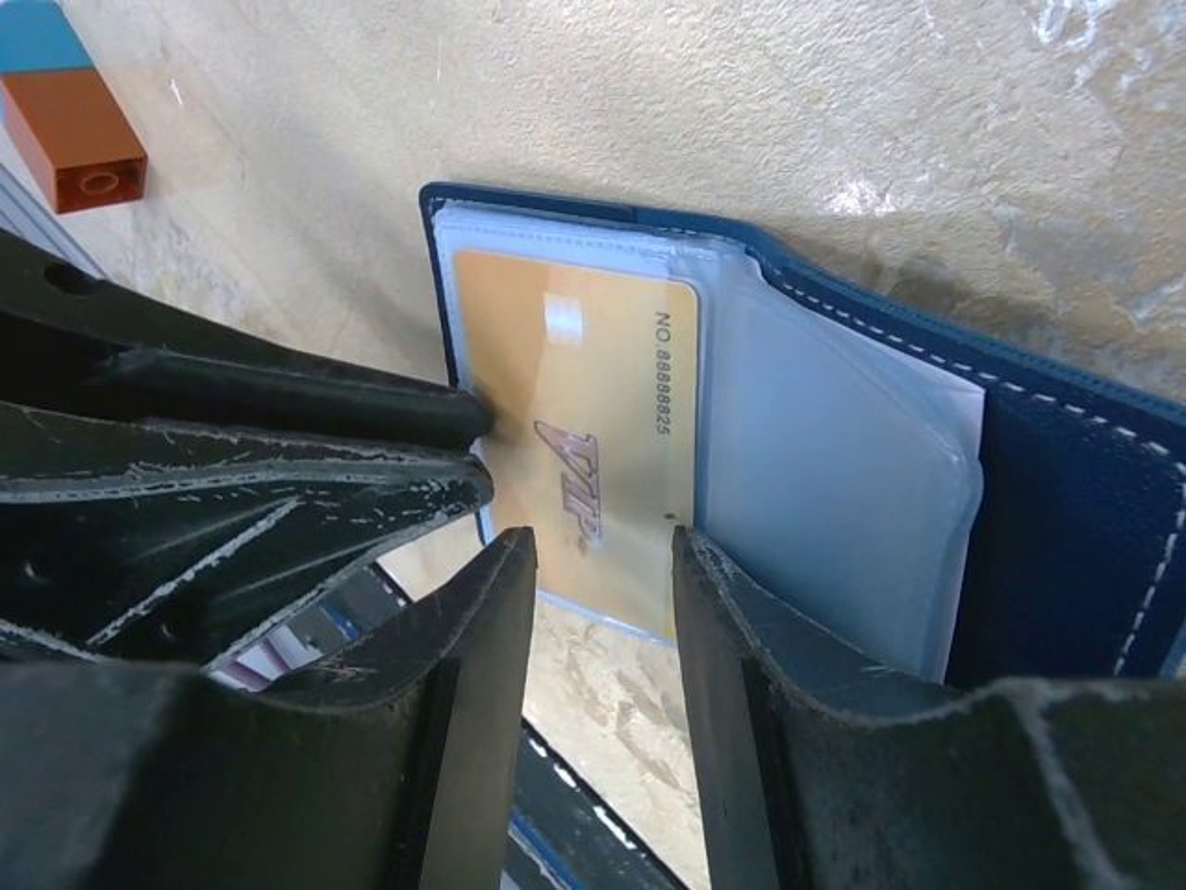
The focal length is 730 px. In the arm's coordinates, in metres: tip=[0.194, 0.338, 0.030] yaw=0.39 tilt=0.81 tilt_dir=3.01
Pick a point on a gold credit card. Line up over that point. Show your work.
Gold credit card: at (573, 390)
Where the gripper would land: (636, 521)
Offset right in the image ≈ -0.013 m
Offset up in the image ≈ 0.028 m
Image right, in the arm's axes = (cos(yaw), sin(yaw)) = (cos(0.39), sin(0.39)) = (0.925, 0.380)
Image up, in the arm's axes = (-sin(yaw), cos(yaw)) = (-0.380, 0.925)
Move = offset right · image right + offset up · image up = -0.013 · (0.925, 0.380) + 0.028 · (-0.380, 0.925) = (-0.023, 0.021) m
New position = tip + move = (0.194, 0.338) + (-0.023, 0.021) = (0.171, 0.359) m
Length of the move = √((-0.023)² + 0.021²) = 0.031 m
Already lined up (within 0.02 m)? 0.031 ≥ 0.02, so no
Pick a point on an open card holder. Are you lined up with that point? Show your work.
Open card holder: at (1075, 540)
Where the gripper would land: (636, 521)
Offset right in the image ≈ 0.076 m
Offset up in the image ≈ 0.030 m (measured in the arm's xy plane; from this camera angle, the point appears below the landing spot)
Image right, in the arm's axes = (cos(yaw), sin(yaw)) = (cos(0.39), sin(0.39)) = (0.925, 0.380)
Image up, in the arm's axes = (-sin(yaw), cos(yaw)) = (-0.380, 0.925)
Move = offset right · image right + offset up · image up = 0.076 · (0.925, 0.380) + 0.030 · (-0.380, 0.925) = (0.059, 0.057) m
New position = tip + move = (0.194, 0.338) + (0.059, 0.057) = (0.253, 0.395) m
Length of the move = √(0.059² + 0.057²) = 0.082 m
Lined up (within 0.02 m)? 0.082 ≥ 0.02, so no
